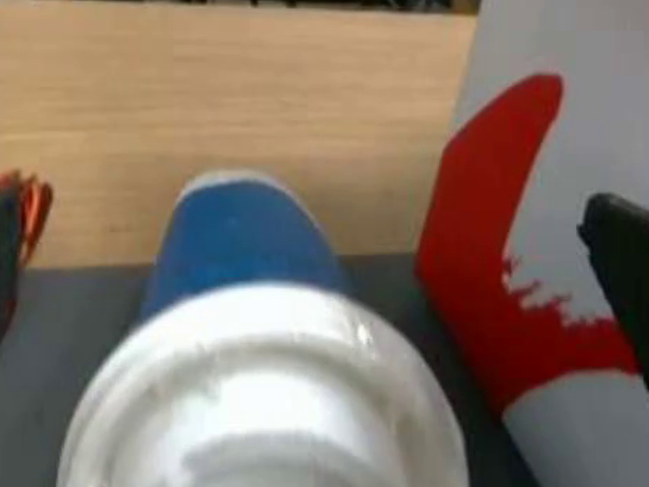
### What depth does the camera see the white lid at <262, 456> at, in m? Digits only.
0.131

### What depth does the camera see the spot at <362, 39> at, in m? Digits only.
0.480

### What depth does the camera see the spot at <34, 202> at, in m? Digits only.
0.265

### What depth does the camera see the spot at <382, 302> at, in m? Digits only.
0.289

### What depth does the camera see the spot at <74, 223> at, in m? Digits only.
0.285

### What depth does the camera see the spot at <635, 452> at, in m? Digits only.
0.183

